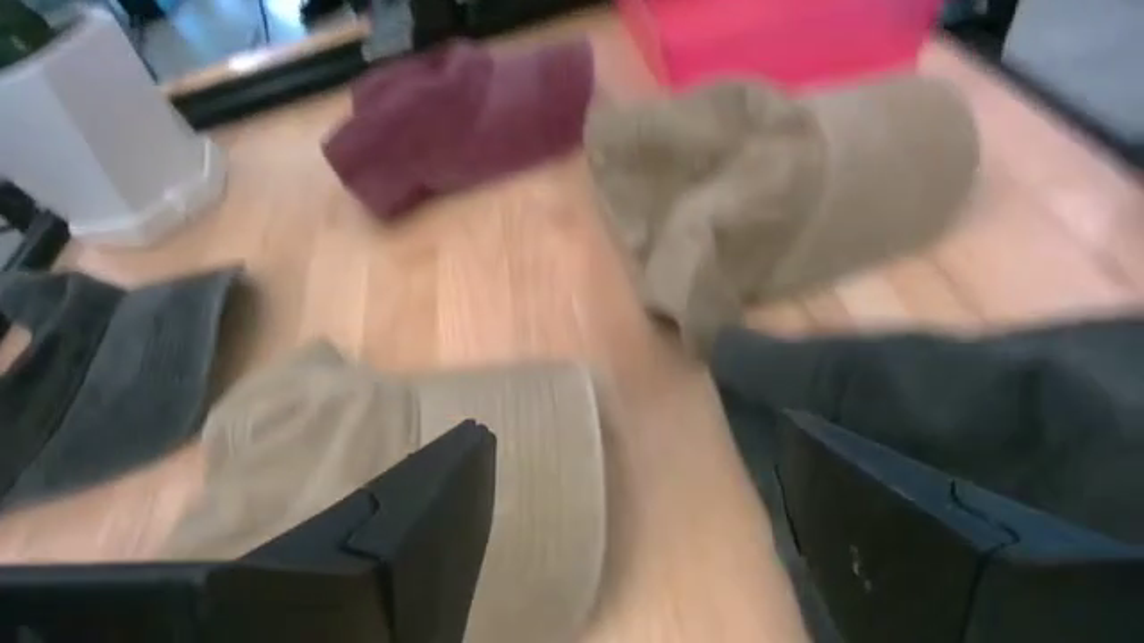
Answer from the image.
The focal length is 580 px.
real length of the maroon hat near (467, 113)? Measure in cm. Digits only. -> 19.8
Which of the two, the maroon hat near (467, 113) or the grey hat near (104, 381), is further from the camera? -> maroon hat
